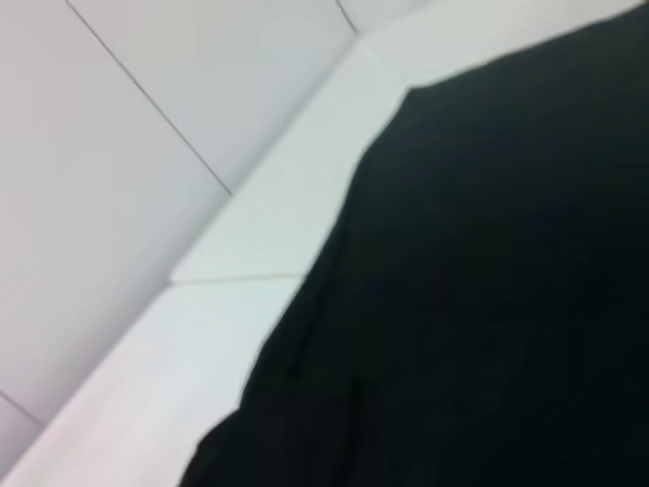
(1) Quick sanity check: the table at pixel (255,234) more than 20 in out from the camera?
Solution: yes
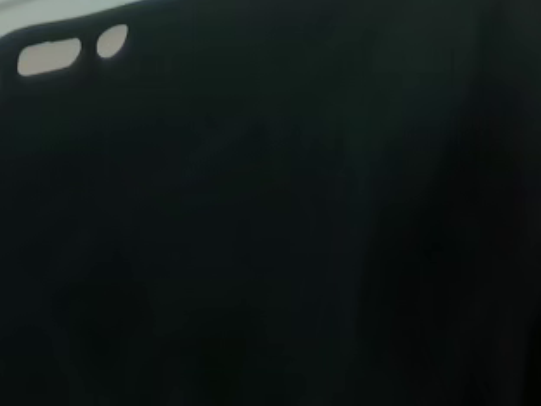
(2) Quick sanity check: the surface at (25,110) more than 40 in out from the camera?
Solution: no
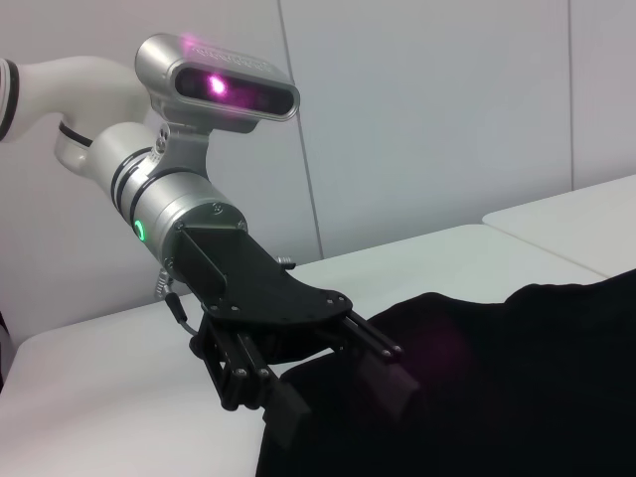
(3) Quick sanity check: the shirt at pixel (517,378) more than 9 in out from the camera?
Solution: yes
